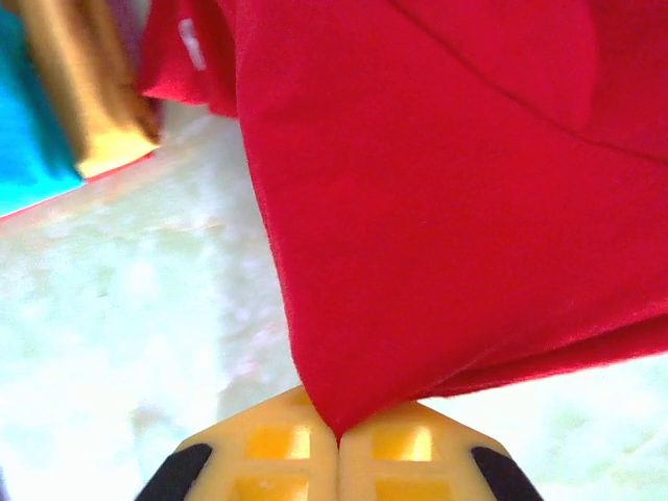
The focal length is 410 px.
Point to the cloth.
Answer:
[418, 210]

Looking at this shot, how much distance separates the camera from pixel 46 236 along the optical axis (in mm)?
303

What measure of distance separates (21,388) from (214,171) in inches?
10.68

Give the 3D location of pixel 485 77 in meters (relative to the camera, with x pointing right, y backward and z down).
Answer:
(0.061, -0.163, -0.069)

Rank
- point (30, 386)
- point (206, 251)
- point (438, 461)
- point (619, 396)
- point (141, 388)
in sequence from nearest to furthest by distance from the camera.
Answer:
1. point (438, 461)
2. point (619, 396)
3. point (206, 251)
4. point (141, 388)
5. point (30, 386)

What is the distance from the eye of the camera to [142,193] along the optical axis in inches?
10.63

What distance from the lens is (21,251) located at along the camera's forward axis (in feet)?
1.028

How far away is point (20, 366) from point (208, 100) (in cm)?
28.8

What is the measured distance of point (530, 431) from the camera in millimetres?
226

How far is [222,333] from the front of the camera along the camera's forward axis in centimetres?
27.3

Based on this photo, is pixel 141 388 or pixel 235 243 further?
pixel 141 388

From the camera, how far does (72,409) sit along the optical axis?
332 millimetres

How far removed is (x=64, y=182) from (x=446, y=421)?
0.756ft

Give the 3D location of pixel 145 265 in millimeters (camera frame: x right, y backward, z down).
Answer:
(-130, -281, 11)

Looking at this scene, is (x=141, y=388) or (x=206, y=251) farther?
(x=141, y=388)

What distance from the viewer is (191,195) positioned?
0.259 metres

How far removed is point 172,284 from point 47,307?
0.404 feet

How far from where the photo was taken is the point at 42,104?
21.4 cm
